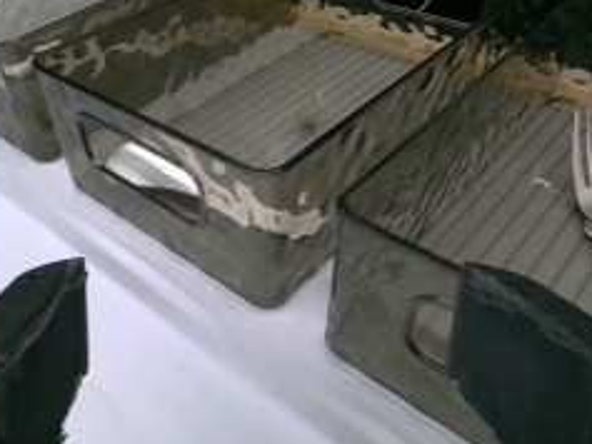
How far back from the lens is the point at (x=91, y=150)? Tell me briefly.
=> From the lens, the point at (x=91, y=150) is about 10.3in away.
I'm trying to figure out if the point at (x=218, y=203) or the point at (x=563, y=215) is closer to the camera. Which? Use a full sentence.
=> Of the point at (x=218, y=203) and the point at (x=563, y=215), the one in front from the camera's view is the point at (x=218, y=203).
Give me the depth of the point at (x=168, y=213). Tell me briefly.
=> The point at (x=168, y=213) appears at a camera distance of 9.5in.
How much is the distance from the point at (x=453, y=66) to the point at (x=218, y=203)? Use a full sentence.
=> distance from the point at (x=453, y=66) to the point at (x=218, y=203) is roughly 5.1in
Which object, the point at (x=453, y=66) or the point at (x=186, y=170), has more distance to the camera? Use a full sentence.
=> Depth comparison of the point at (x=453, y=66) and the point at (x=186, y=170): the farther is the point at (x=453, y=66).
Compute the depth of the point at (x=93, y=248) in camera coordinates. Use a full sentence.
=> The camera sees the point at (x=93, y=248) at a depth of 10.3in.
